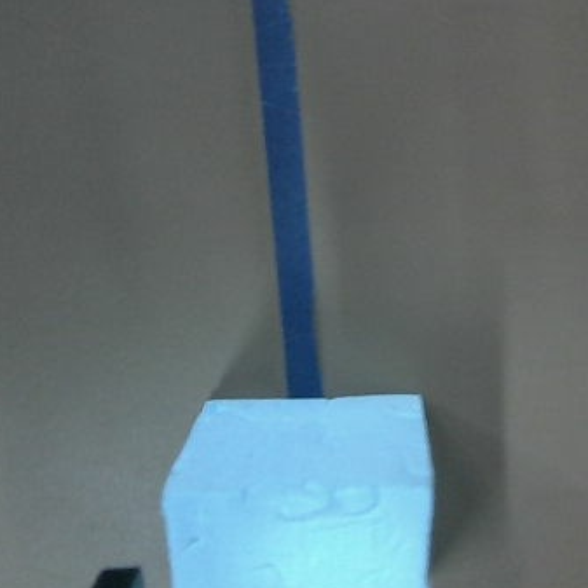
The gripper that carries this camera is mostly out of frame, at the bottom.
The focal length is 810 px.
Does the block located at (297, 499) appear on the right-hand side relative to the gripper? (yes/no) No
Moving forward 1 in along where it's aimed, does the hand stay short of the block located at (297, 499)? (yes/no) No
